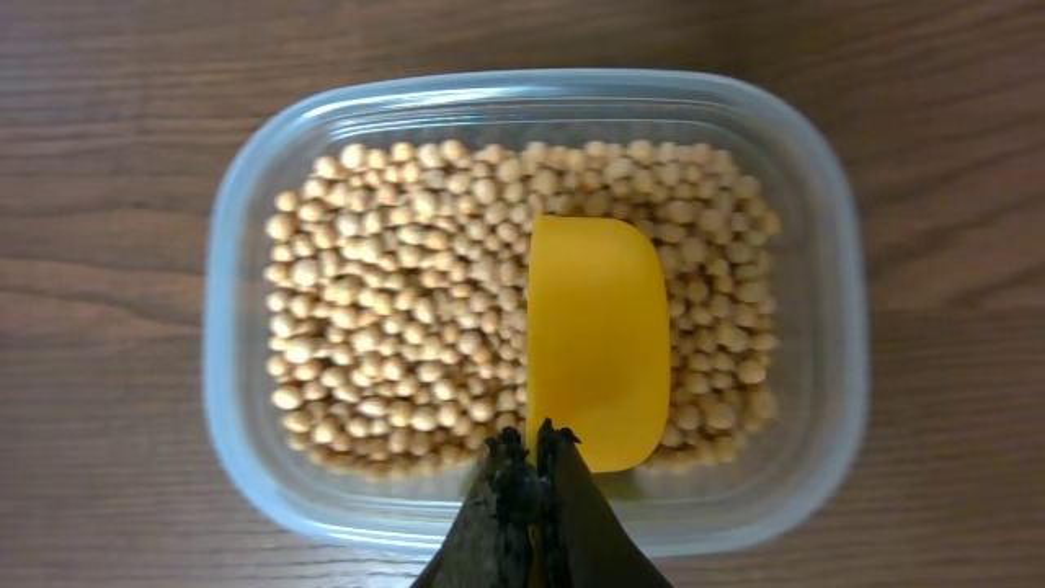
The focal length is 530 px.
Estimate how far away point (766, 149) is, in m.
0.134
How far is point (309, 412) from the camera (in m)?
0.144
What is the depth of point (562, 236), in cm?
12.2
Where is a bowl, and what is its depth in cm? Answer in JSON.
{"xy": [715, 508], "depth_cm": 12.7}
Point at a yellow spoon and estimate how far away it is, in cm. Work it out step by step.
Position in the image: (596, 312)
Edge pixels: (527, 343), (668, 344)
Size in the image = √((668 − 527)² + (344 − 343)²) = 141 px
Actual size ≈ 3.2 cm
Depth = focal length × actual size ÷ size in the image = 530 × 3.2 ÷ 141 = 12.0 cm
